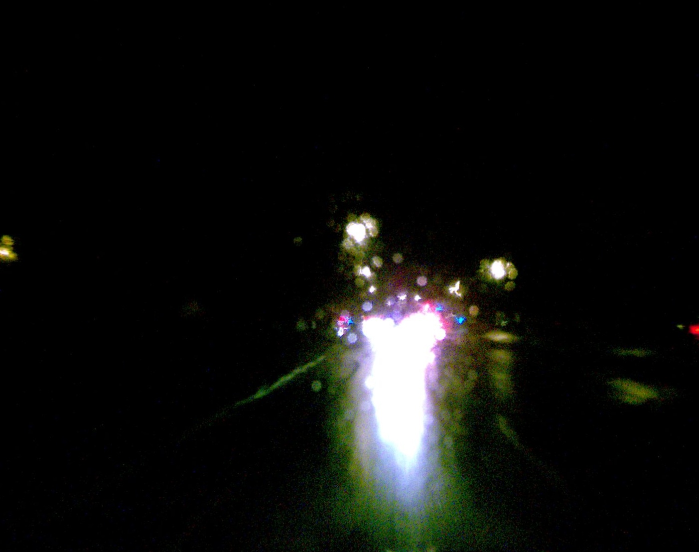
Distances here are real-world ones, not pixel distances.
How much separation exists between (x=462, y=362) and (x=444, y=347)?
8.85 meters

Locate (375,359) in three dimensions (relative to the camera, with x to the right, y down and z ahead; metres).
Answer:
(1.21, 3.62, 19.52)

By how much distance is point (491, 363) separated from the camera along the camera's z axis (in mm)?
16179

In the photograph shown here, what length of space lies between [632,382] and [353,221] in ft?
42.2

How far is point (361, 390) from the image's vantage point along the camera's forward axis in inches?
442

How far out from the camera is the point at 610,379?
428 inches

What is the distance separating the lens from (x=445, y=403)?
8.89 m

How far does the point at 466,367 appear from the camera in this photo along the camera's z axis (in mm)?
15183

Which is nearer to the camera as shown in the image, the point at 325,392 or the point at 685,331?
the point at 325,392

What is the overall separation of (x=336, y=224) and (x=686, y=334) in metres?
15.0

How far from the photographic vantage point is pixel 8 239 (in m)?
17.8

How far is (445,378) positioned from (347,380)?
293cm

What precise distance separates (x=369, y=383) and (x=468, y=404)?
4248 millimetres

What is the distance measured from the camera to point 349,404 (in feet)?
30.5

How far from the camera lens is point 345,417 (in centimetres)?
790

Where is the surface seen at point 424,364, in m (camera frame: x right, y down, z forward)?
(2.88, 3.31, 16.59)

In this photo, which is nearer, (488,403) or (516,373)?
(488,403)

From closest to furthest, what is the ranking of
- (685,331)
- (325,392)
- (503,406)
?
(503,406) < (325,392) < (685,331)

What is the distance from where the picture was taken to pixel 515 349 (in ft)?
66.9

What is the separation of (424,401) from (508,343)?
55.0 ft

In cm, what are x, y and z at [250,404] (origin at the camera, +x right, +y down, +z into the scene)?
(-201, 267, 948)

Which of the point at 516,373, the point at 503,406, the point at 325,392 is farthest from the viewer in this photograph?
the point at 516,373
